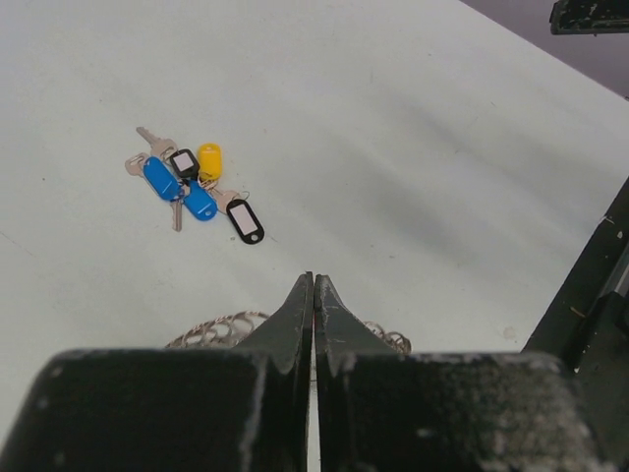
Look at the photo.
Please report the distance between the lens and point 434,117.
Somewhere near 17.7 in.
Please identify which of point 356,150 and point 105,223 is nearest the camera.
Point 105,223 is closer.
Not the pixel distance, the real one: how far is point 434,117 from point 288,219?
Best guess: 8.9 in.
Need depth of point 593,275 from the camera.
Estimated at 15.2 in.
Check which of point 568,303 and point 504,137 is farther from the camera.
Point 504,137.
